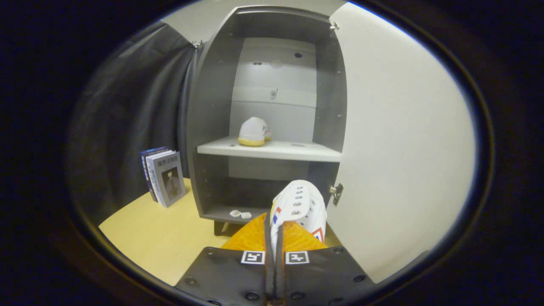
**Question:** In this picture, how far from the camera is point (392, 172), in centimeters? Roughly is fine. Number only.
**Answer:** 15

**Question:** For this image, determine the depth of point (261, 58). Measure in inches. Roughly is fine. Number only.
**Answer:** 18

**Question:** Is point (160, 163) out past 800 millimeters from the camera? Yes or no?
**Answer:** no

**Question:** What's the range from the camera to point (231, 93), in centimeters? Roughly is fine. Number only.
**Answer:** 47

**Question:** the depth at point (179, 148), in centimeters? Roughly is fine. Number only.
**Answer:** 75

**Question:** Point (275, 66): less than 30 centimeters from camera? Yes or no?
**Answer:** no

